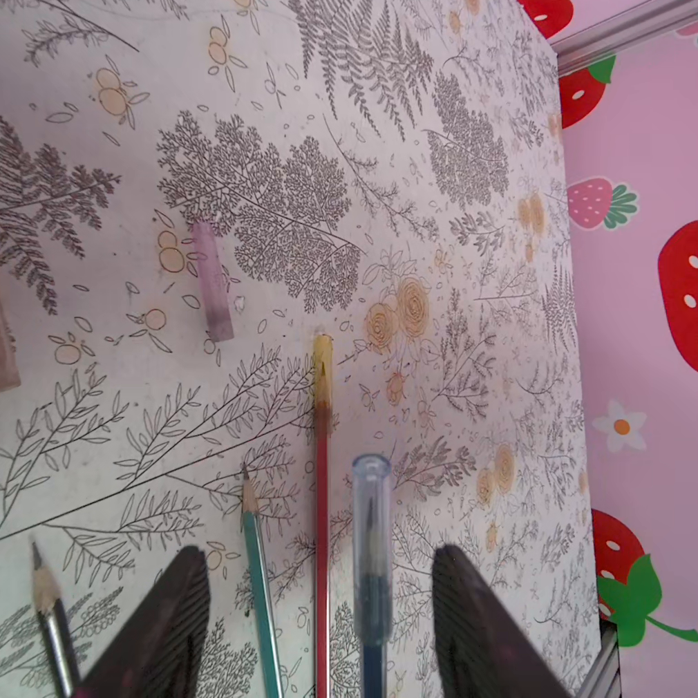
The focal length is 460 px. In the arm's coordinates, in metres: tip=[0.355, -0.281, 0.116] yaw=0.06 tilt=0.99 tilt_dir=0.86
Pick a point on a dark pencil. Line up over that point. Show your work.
Dark pencil: at (49, 607)
Going straight down, the gripper lands at: (326, 561)
Offset right in the image: about -0.019 m
Offset up in the image: about -0.030 m
Image right, in the arm's axes = (cos(yaw), sin(yaw)) = (cos(0.06), sin(0.06)) = (0.998, 0.060)
Image up, in the arm's axes = (-sin(yaw), cos(yaw)) = (-0.060, 0.998)
Move = offset right * image right + offset up * image up = -0.019 * (0.998, 0.060) + (-0.030) * (-0.060, 0.998) = (-0.017, -0.031) m
New position = tip + move = (0.355, -0.281) + (-0.017, -0.031) = (0.338, -0.312) m
Distance to move = sqrt((-0.017)^2 + (-0.031)^2) = 0.035 m
Lined up before the move (within 0.02 m)? 0.035 >= 0.02, so no
